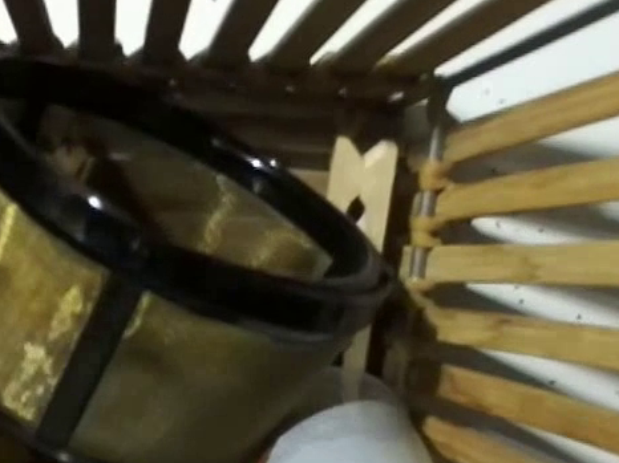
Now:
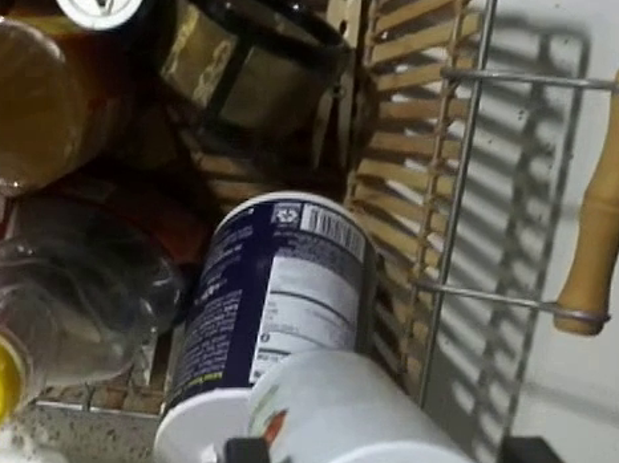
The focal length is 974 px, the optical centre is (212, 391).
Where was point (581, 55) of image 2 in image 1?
out of view
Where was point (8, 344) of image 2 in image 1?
out of view
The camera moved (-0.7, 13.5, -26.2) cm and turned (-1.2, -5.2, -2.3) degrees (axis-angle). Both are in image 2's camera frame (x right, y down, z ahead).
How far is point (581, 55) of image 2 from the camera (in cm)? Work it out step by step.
In image 1: out of view, so can't triangulate
Estimated depth ≈ 49.3 cm
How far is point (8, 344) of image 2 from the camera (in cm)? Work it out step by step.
In image 1: out of view, so can't triangulate
Estimated depth ≈ 32.4 cm
